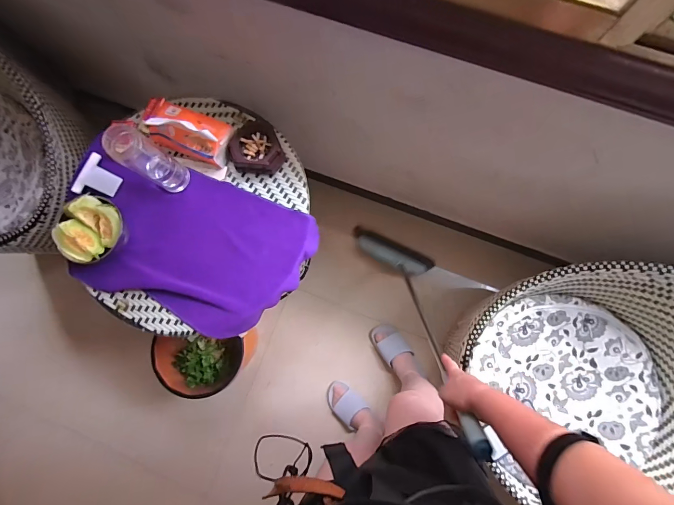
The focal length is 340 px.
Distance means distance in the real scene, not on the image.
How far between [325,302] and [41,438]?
1.298 metres

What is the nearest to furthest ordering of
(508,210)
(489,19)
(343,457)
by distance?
(343,457) < (489,19) < (508,210)

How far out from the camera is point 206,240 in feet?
2.555

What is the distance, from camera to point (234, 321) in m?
0.775

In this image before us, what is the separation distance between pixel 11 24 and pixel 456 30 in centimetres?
149.8

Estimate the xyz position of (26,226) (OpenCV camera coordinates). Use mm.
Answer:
(-919, -76, 1004)

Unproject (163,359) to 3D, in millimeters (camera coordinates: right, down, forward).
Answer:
(-535, 332, 1045)

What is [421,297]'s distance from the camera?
160.2 cm

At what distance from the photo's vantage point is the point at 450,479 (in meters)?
0.418

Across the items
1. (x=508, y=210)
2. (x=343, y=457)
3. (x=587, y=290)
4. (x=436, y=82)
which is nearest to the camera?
(x=343, y=457)

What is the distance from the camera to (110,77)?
1.275 meters

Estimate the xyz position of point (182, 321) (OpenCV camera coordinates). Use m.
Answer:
(-0.348, 0.157, 0.764)

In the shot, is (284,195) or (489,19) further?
(284,195)

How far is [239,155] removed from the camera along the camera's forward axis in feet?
2.544

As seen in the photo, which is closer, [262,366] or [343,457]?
[343,457]

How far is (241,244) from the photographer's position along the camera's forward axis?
2.511ft

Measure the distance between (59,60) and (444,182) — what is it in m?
1.505

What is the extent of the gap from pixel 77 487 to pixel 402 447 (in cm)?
169.5

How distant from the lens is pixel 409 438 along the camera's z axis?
22.42 inches

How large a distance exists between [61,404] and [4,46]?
1375mm

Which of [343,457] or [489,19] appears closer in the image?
[343,457]

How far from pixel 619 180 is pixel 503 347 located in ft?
1.556

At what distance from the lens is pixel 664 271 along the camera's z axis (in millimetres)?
711
